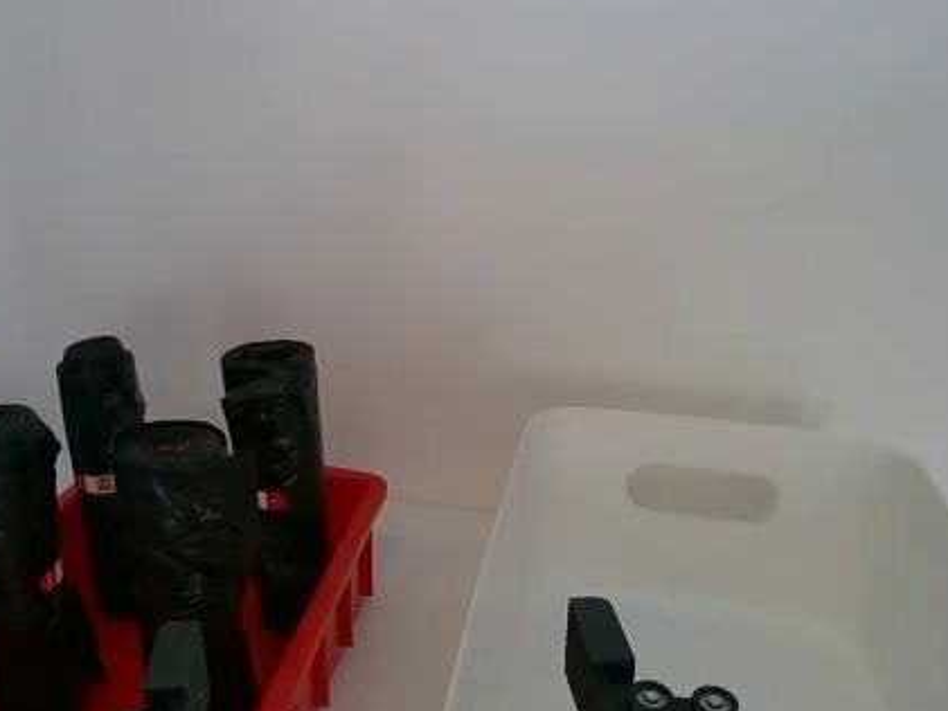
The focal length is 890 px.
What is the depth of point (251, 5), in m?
0.53
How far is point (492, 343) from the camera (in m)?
0.57
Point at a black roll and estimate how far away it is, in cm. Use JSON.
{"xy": [271, 381], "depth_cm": 42.7}
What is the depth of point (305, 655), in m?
0.37
